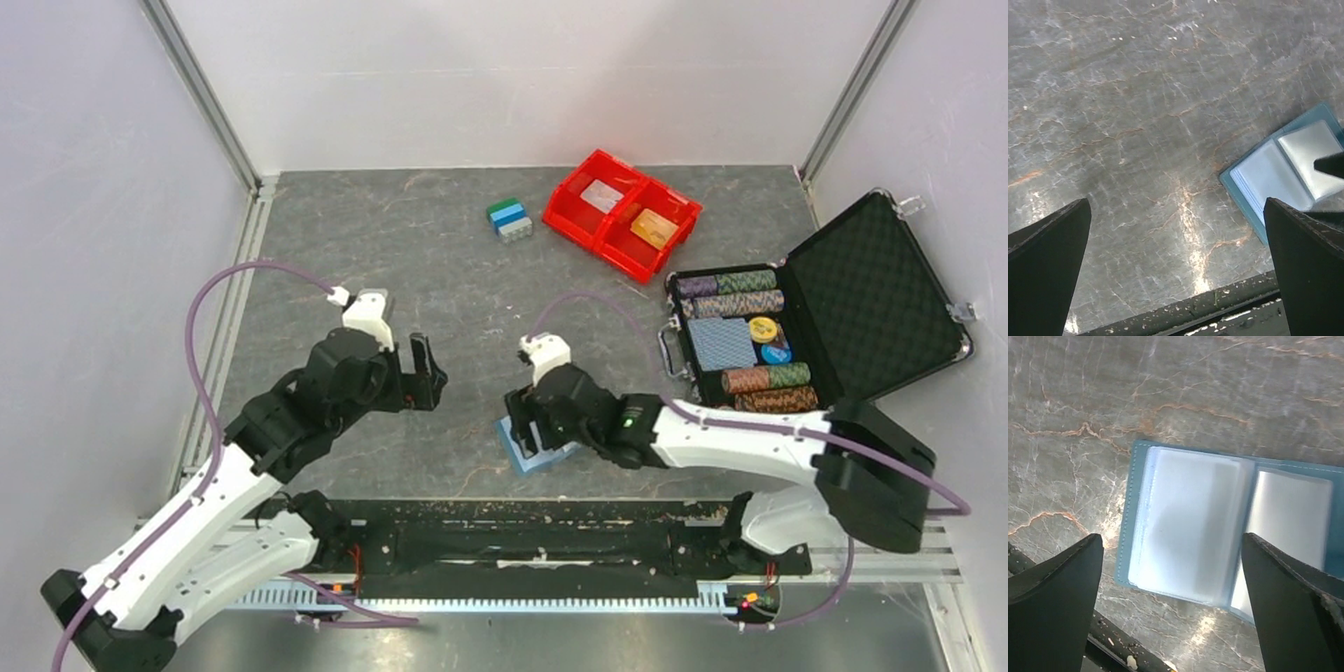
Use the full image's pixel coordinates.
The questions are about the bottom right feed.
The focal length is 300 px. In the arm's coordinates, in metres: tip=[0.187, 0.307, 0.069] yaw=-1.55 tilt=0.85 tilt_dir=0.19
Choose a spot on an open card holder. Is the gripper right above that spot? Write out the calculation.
Open card holder: pixel (1208, 512)
Where the gripper would land: (1186, 527)
Error right in the picture ≈ 0.014 m
Error up in the picture ≈ 0.011 m
Picture right, in the arm's axes = (cos(yaw), sin(yaw)) = (cos(-1.55), sin(-1.55)) = (0.021, -1.000)
Picture up, in the arm's axes = (-sin(yaw), cos(yaw)) = (1.000, 0.021)
Move = error right · picture right + error up · picture up = 0.014 · (0.021, -1.000) + 0.011 · (1.000, 0.021) = (0.011, -0.014) m
Target = tip + move = (0.187, 0.307) + (0.011, -0.014) = (0.198, 0.293) m
Distance to move = √(0.011² + (-0.014)²) = 0.018 m
Lined up (within 0.02 m)? 0.018 < 0.02, so yes
